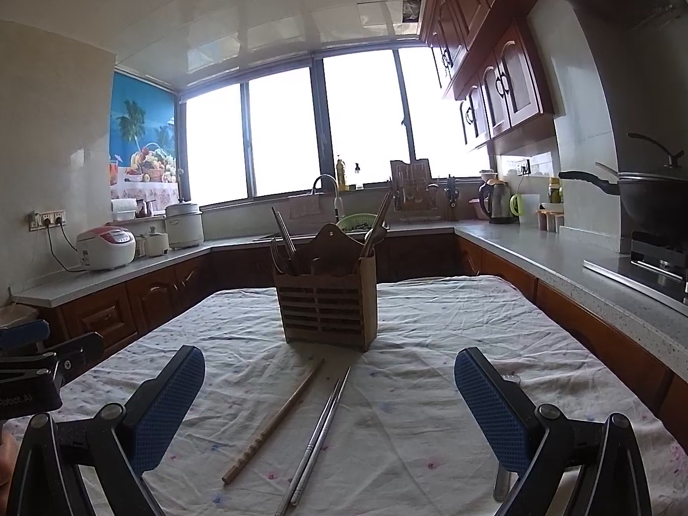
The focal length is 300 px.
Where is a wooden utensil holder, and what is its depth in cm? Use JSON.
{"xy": [325, 309], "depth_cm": 45.0}
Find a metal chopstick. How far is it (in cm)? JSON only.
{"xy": [327, 422], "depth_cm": 27.8}
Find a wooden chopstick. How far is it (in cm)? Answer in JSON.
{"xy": [290, 404], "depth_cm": 31.2}
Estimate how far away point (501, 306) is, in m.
0.51
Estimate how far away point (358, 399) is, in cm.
31.5
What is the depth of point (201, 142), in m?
2.47
